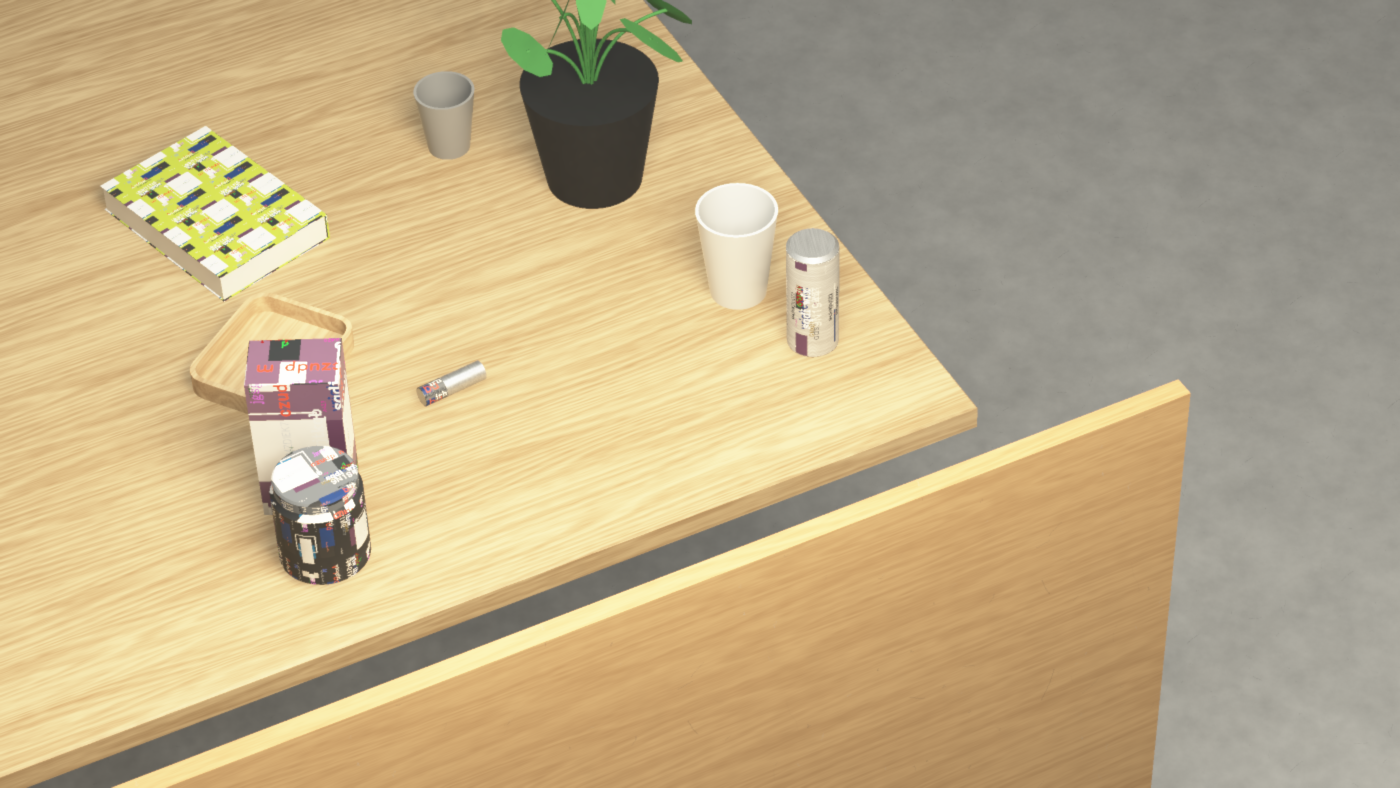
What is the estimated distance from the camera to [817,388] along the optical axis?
3.511 metres

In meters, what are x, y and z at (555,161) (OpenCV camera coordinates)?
(-0.152, -0.244, 3.675)

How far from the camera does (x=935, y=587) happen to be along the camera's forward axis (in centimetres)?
307.0

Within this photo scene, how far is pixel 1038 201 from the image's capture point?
15.648ft

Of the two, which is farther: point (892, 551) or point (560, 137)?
point (560, 137)

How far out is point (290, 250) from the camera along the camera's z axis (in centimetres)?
366.3

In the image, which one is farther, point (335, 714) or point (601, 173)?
point (601, 173)

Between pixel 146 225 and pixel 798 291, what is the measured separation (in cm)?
71.2

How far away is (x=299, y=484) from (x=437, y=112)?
600mm

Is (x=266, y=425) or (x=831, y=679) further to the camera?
(x=266, y=425)

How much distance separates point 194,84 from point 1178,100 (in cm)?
160.9

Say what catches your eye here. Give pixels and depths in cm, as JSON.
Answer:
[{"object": "box", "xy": [296, 401], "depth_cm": 329.5}, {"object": "cup", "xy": [737, 242], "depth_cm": 351.9}]

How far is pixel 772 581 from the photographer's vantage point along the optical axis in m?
2.959

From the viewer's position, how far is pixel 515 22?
3.954 metres

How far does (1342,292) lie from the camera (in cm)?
462.2

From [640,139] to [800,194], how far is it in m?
0.187

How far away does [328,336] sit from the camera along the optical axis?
11.743ft

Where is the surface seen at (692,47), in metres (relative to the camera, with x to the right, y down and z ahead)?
(-0.011, -0.498, 5.032)
